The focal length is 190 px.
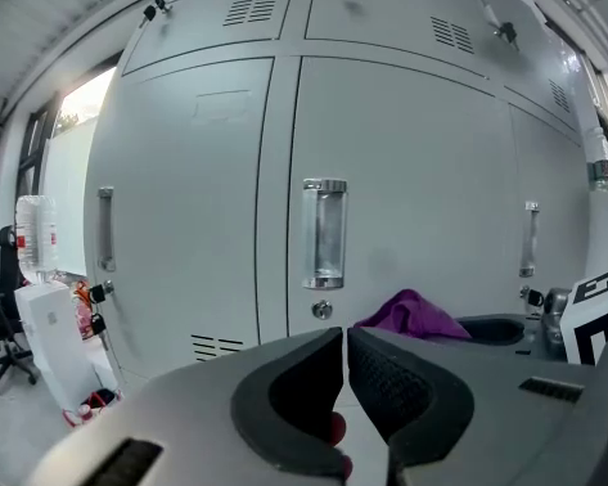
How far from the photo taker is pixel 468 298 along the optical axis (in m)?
0.175

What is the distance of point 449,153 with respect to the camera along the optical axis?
16.1 cm

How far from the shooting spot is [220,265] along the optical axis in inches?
7.68

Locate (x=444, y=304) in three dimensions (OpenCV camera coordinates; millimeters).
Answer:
(154, 72, 178)

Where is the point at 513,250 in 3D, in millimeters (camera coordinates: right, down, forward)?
(265, 13, 162)

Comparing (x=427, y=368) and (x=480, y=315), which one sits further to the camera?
(x=480, y=315)

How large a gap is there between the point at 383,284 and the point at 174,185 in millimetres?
243

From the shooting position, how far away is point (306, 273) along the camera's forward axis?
0.188 metres

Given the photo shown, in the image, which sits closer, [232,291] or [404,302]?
[404,302]

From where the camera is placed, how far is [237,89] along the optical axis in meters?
0.176

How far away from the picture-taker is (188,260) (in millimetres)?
198

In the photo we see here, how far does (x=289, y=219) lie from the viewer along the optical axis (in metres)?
0.184

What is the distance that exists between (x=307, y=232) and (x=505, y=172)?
0.844 feet

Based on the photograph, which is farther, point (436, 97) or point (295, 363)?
point (436, 97)

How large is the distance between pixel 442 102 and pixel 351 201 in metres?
0.166

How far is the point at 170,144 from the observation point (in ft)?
0.617

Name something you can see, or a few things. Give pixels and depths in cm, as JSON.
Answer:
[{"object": "recessed door handle", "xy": [324, 233], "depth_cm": 18.3}, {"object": "cloth", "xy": [414, 315], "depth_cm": 16.1}]

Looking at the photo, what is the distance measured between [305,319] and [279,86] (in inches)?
9.59
